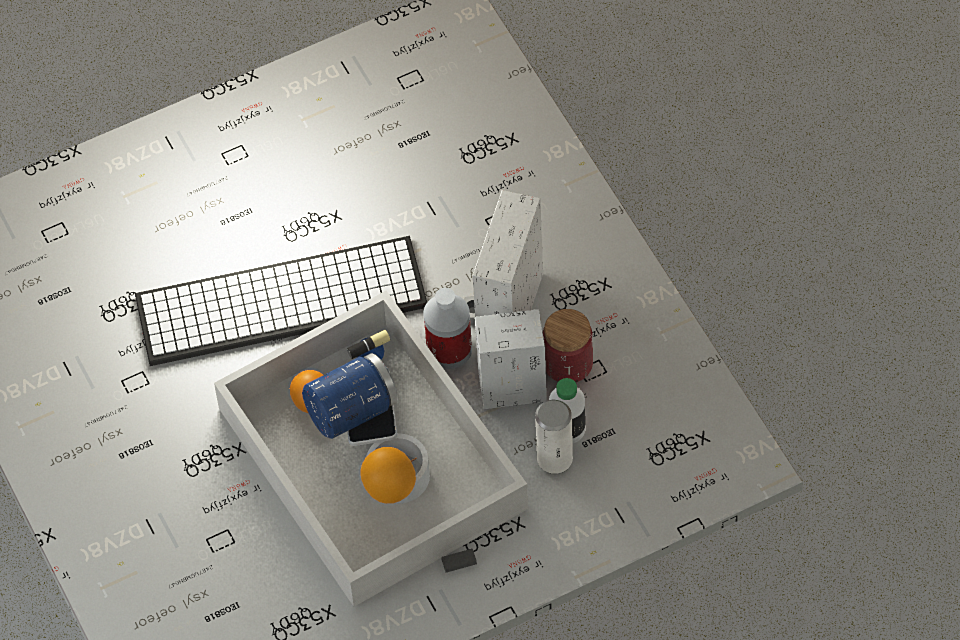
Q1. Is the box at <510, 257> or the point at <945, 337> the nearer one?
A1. box at <510, 257>

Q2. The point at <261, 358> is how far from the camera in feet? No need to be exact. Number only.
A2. 17

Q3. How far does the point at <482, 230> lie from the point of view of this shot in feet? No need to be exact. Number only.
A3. 17

